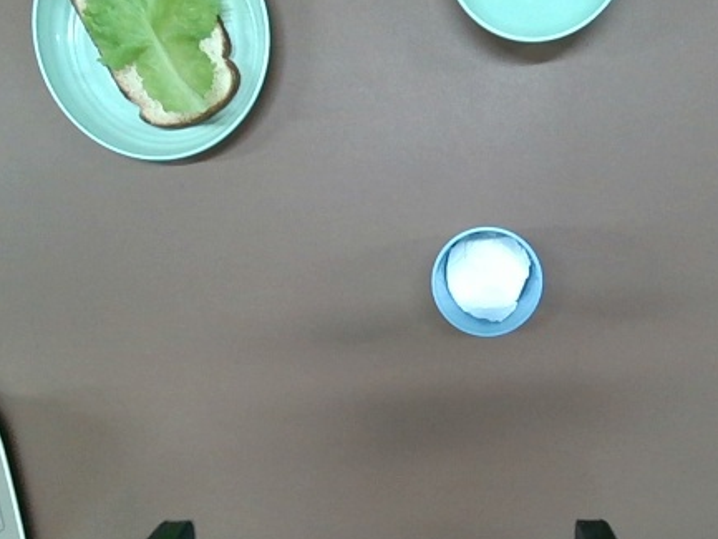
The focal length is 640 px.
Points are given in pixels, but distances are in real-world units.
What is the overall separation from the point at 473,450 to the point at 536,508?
0.265 ft

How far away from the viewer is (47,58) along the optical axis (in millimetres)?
562

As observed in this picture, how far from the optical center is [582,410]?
547 millimetres

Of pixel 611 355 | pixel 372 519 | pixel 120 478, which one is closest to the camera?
pixel 611 355

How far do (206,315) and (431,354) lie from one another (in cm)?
20.6

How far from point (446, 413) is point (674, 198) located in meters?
0.27

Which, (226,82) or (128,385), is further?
(128,385)

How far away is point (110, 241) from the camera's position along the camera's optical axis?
0.60 meters

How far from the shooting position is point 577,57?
50.5 centimetres

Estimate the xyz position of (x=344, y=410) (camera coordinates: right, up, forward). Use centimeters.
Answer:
(-1.3, -12.9, 58.7)

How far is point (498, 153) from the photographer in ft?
1.73

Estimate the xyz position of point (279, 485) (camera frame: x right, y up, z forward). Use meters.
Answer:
(-0.074, -0.204, 0.610)

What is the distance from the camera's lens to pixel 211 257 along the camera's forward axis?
58.6 centimetres

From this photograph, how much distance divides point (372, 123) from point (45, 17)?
281 millimetres

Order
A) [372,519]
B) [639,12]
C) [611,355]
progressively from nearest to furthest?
1. [639,12]
2. [611,355]
3. [372,519]

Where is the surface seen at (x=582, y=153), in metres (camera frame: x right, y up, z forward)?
(0.184, 0.096, 0.515)

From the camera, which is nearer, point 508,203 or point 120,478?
point 508,203

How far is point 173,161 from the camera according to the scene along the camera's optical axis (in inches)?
22.80

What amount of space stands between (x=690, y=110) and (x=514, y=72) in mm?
145

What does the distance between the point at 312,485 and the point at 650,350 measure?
332 millimetres

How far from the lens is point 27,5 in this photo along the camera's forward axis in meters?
0.58

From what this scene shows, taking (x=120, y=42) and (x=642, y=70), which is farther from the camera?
(x=120, y=42)

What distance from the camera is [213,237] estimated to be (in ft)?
1.91
